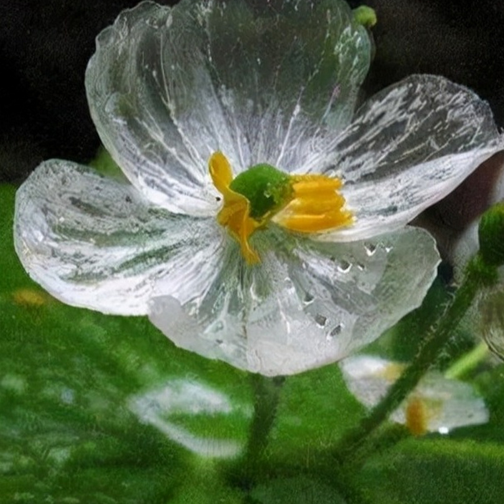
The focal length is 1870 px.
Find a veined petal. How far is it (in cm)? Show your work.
Location: (302, 299)
Edges: (166, 333), (437, 266)
Span in pixels = √((437 − 166)² + (333 − 266)²) = 279 px
Real span ≈ 1.1 cm
Depth = focal length × real span ÷ span in pixels = 1870 × 1.1 ÷ 279 = 7.4 cm
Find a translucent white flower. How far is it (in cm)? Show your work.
Location: (286, 214)
Edges: (14, 226), (498, 134)
Span in pixels = √((498 − 14)² + (226 − 134)²) = 493 px
Real span ≈ 2.1 cm
Depth = focal length × real span ÷ span in pixels = 1870 × 2.1 ÷ 493 = 8.0 cm
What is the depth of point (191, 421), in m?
0.075
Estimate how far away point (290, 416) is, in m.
0.075
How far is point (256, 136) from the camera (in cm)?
8.1
